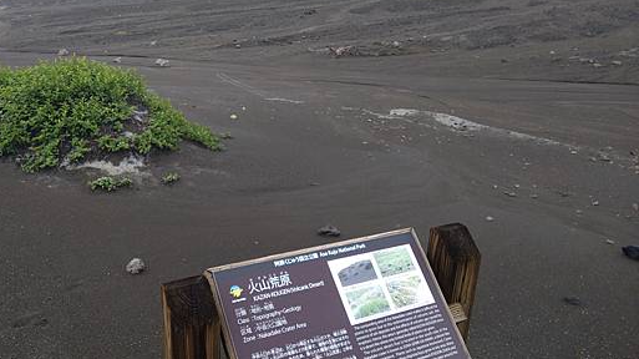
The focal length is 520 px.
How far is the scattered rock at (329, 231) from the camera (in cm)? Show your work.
Edges: (317, 231), (340, 233)
True span ~ 29.0 cm
Span in pixels = sqrt((340 - 317)**2 + (233 - 231)**2) = 23 px
Depth = focal length * true span / span in pixels = 520 * 29.0 / 23 = 655.7 cm
